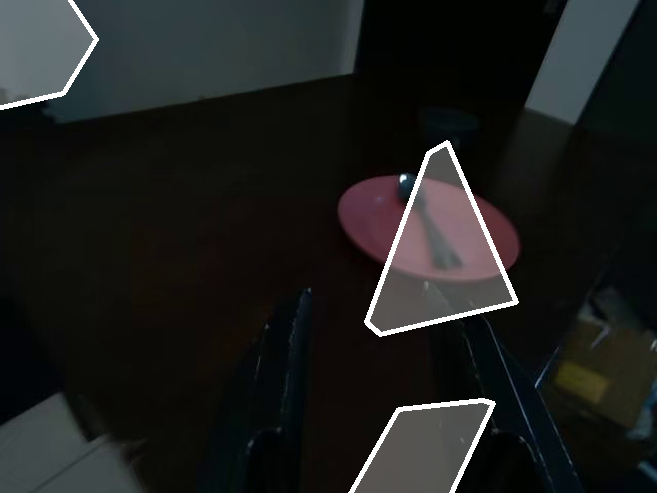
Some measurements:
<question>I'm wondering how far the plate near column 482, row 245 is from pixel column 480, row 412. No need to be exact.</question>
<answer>The plate near column 482, row 245 lies at a distance from pixel column 480, row 412 of about 18 inches.</answer>
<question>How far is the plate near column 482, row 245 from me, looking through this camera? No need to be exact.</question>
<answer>The picture puts the plate near column 482, row 245 at a depth of 19 inches.</answer>
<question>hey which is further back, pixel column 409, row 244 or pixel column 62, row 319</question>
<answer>Of pixel column 409, row 244 and pixel column 62, row 319, the more remote from the camera is pixel column 409, row 244.</answer>
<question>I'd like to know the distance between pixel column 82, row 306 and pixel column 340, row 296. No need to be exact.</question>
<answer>The 3D distance between pixel column 82, row 306 and pixel column 340, row 296 comes to 9 inches.</answer>
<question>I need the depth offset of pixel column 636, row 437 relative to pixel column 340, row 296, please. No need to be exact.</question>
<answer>Relative to the camera, pixel column 636, row 437 is deeper than pixel column 340, row 296 by 19 inches.</answer>
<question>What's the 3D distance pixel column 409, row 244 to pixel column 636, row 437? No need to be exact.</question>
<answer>From pixel column 409, row 244 to pixel column 636, row 437 it is 32 inches.</answer>
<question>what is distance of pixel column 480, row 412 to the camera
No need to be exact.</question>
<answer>The picture puts pixel column 480, row 412 at a depth of 3 inches.</answer>
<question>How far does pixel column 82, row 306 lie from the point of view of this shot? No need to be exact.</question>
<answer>The distance between the lens and pixel column 82, row 306 is 14 inches.</answer>
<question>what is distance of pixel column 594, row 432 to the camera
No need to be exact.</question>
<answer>The camera sees pixel column 594, row 432 at a depth of 36 inches.</answer>
